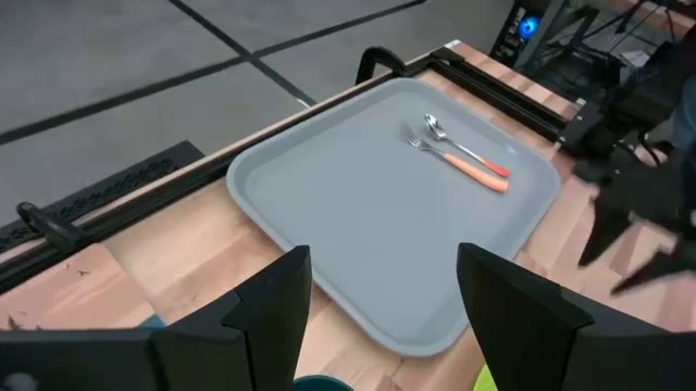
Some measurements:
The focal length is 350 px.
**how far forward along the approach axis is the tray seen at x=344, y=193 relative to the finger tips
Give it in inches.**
15.2

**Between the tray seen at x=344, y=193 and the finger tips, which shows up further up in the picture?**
the tray seen at x=344, y=193

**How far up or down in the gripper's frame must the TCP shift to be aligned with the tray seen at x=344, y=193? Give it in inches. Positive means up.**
-4.4

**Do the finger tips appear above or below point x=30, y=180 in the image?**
below

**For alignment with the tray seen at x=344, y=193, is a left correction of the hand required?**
yes

